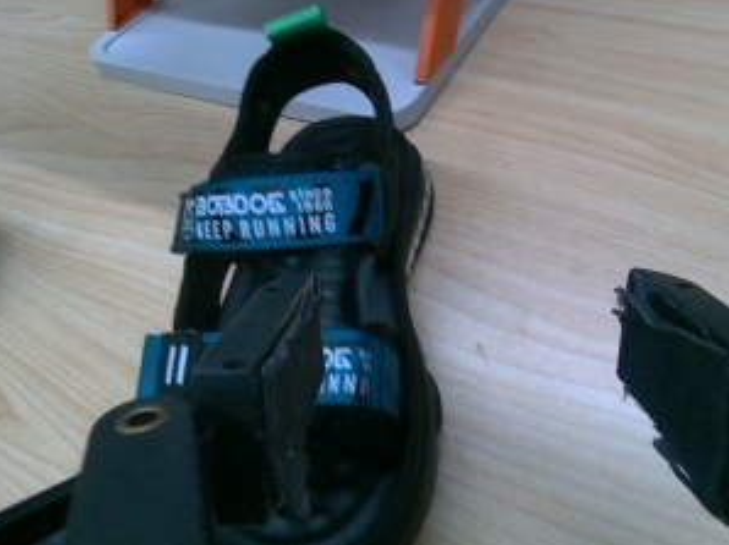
Can you estimate how wide the blue lettered strap at (297, 211) actually is? Use a full sentence.
The real width of the blue lettered strap at (297, 211) is roughly 1.8 cm.
What's the z-distance of the blue lettered strap at (297, 211) from the camera? Use a full sentence.
The z-distance from the camera to the blue lettered strap at (297, 211) is 13.7 cm.
I need the length of the blue lettered strap at (297, 211). Use a full sentence.
Along its longest axis, the blue lettered strap at (297, 211) measures 5.8 cm.
